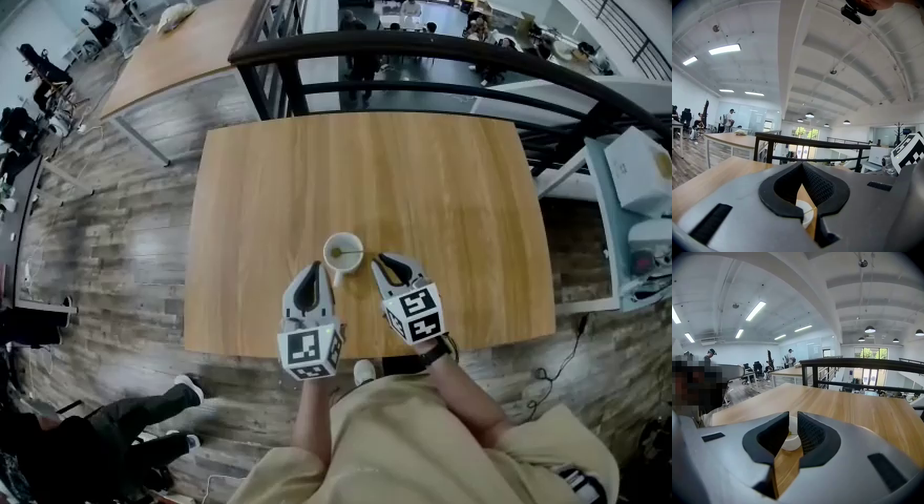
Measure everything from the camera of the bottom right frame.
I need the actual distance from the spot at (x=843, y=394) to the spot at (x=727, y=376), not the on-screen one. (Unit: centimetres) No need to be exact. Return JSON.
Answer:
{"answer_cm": 68}
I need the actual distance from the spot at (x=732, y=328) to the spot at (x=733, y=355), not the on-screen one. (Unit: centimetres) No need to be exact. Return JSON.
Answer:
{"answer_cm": 192}
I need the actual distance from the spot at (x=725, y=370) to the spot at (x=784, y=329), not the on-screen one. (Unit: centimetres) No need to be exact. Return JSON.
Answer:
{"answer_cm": 708}
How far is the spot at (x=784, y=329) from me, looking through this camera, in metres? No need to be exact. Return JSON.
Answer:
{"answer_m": 5.71}
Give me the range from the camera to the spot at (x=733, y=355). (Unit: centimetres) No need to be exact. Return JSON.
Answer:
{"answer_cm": 415}
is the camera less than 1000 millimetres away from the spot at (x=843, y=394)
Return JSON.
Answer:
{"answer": true}
